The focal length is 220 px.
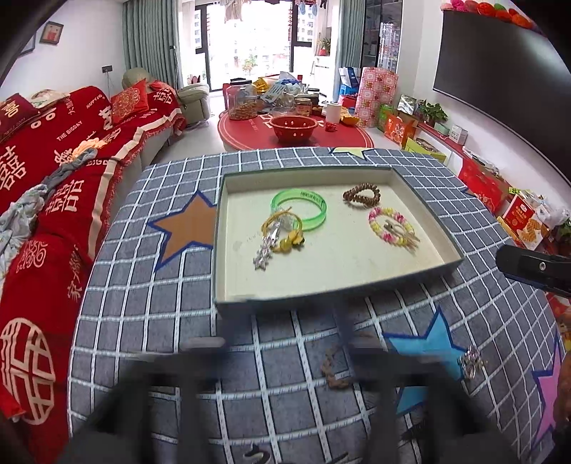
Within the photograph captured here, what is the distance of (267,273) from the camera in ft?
0.766

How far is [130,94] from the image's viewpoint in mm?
1230

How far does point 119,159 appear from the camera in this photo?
0.818m

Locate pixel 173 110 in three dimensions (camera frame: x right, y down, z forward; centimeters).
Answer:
(-105.5, -123.4, 154.8)

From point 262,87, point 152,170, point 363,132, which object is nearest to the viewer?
point 152,170

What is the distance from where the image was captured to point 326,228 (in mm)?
280

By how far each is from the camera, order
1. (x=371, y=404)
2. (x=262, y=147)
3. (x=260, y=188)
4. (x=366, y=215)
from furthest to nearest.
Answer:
(x=262, y=147)
(x=260, y=188)
(x=366, y=215)
(x=371, y=404)

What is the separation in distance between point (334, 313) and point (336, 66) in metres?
3.560

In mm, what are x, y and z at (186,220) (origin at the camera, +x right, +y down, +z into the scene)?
(-145, -35, 292)

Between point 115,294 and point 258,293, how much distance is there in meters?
0.184

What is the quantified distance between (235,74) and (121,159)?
3922mm

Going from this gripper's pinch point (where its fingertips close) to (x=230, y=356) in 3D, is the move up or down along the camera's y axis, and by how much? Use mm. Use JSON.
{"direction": "down", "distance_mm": 66}

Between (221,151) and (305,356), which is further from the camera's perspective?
(221,151)

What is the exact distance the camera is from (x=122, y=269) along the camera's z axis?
23.2 cm

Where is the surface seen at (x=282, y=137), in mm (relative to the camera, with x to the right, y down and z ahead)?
(-22, -385, 733)

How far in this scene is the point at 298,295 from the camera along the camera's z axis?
0.181m

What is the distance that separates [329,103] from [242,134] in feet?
1.561

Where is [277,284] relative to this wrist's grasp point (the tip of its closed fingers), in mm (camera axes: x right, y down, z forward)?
(-11, 6, 95)

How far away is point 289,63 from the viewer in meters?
3.395

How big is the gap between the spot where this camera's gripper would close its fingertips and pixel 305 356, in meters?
0.082

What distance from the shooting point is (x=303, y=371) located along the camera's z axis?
168 millimetres

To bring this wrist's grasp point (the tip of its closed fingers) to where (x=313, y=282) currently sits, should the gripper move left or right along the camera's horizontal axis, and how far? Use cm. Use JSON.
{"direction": "right", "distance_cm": 2.7}

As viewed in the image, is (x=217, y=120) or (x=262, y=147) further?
(x=217, y=120)

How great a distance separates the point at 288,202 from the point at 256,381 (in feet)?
0.776

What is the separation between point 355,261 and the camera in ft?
0.808

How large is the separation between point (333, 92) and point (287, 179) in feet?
11.107

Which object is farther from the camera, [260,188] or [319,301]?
[260,188]
